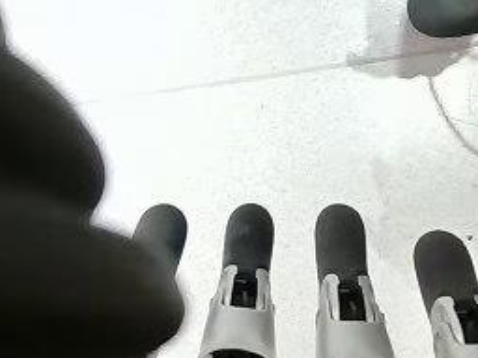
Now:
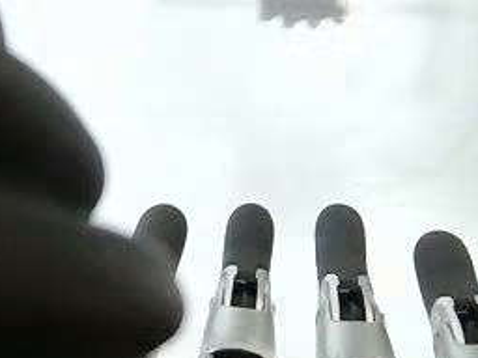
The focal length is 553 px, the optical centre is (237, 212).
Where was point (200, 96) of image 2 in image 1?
[276, 164]
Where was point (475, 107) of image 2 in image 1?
out of view
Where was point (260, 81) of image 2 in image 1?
[329, 140]
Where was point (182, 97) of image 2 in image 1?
[260, 169]
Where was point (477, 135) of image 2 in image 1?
out of view
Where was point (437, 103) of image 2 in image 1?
out of view
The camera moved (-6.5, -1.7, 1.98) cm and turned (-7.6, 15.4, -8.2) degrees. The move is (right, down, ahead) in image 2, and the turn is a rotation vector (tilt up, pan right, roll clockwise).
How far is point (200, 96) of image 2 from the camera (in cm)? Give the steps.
Same point in image 1: (276, 164)
Lens distortion: small
With the camera's turn undone = (276, 164) rotated by (7.6, -15.4, 8.2) degrees = (138, 83)
Disparity in x = 138 - 200 = -62 px
Pixels from centre = 138 - 237 = -99 px
Depth = (focal length × move right - pixels from centre × move ahead) / disparity = (553 × (-6.5) - (-99) × 1.98) / (-62) = (-3594.5 - (-196.02)) / (-62) = -3398.48 / (-62) = 54.8 cm
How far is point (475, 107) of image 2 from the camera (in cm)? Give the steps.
Same point in image 1: out of view, so can't triangulate
Depth by eye ≈ 52.4 cm
